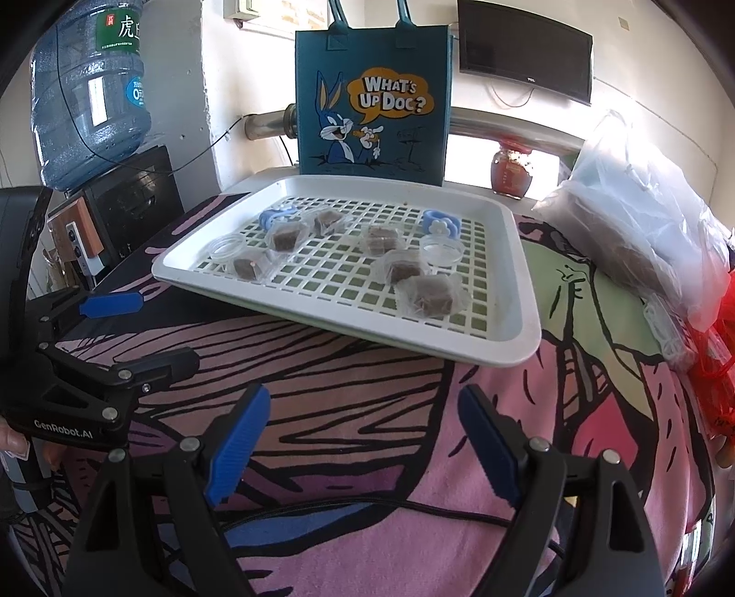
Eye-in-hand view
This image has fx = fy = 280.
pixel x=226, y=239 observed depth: 269 millimetres
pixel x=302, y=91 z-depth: 358 millimetres
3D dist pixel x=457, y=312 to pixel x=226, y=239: 239 millimetres
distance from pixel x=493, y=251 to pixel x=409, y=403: 178 millimetres
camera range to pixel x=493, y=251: 250 millimetres
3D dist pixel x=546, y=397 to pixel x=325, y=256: 208 millimetres
